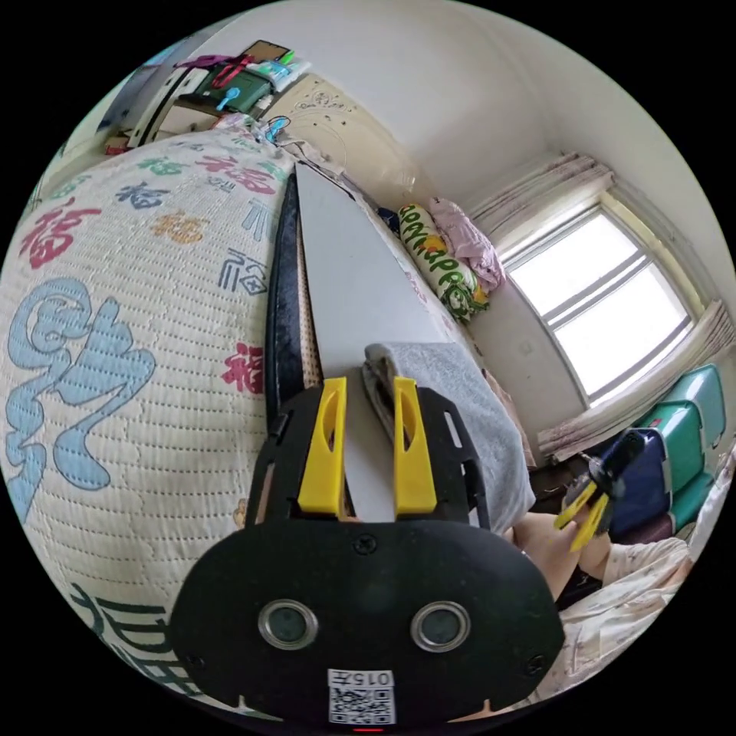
1. What's the camera depth reading for the point at (401, 239) in m? A rough figure will do. Number only.
1.65
2. How far is the point at (353, 430) from where the picture was taken in m? A rough figure will do. Number only.
0.21
3. I'm trying to figure out if the point at (240, 467) or the point at (411, 187) is closer to the camera. Which?
point at (240, 467)
4. Please tell me the depth of the point at (194, 372) as seen from the camera. Report lengths in m. A rough figure will do. Number only.
0.13
5. For the log: distance between the point at (353, 430) and the point at (194, 372) in m? A rough figure will do. Number only.
0.15
6. Check: the point at (195, 394) nearer than 0.06 metres to camera? True or false?
False.
